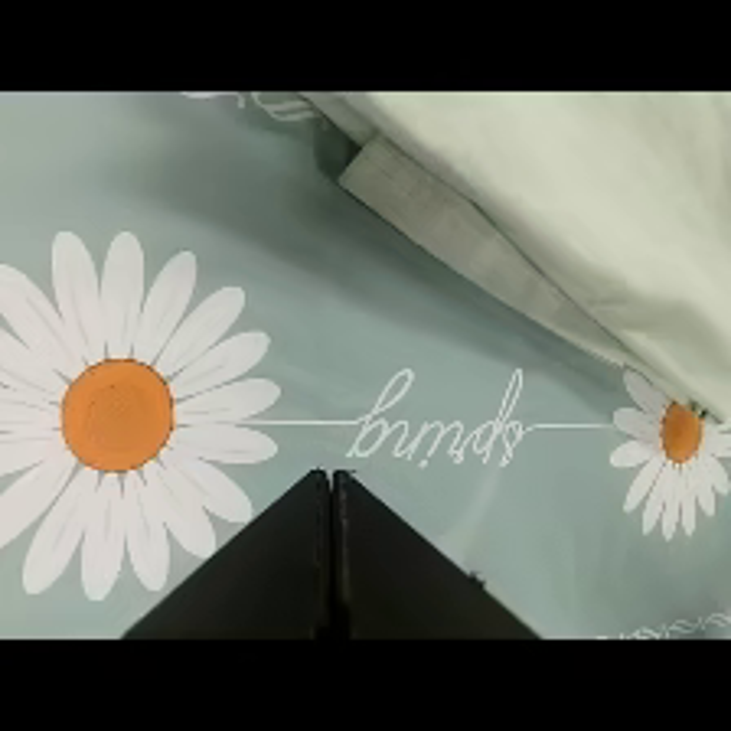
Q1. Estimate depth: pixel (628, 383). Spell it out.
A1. Forty-one centimetres

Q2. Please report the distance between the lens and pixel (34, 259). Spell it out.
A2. Twenty-five centimetres

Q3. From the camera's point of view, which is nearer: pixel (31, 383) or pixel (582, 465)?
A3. Pixel (31, 383)

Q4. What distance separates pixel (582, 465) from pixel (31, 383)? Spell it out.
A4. Twenty-six centimetres

